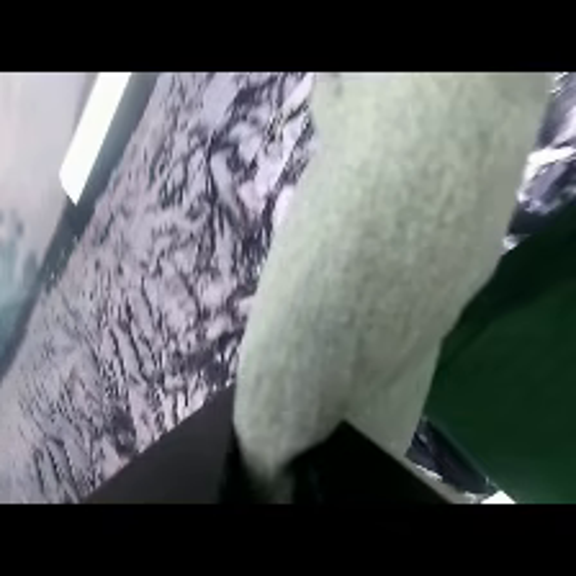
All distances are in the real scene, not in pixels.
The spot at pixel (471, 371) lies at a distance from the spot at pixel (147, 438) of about 387 mm.
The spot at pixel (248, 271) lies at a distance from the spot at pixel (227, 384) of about 115 mm.
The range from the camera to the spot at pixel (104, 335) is 684 mm.
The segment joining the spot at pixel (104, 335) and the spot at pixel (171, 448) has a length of 565 mm.
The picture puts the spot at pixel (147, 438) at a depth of 659 mm.
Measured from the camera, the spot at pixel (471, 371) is 391 mm away.
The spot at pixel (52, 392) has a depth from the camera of 772 mm.
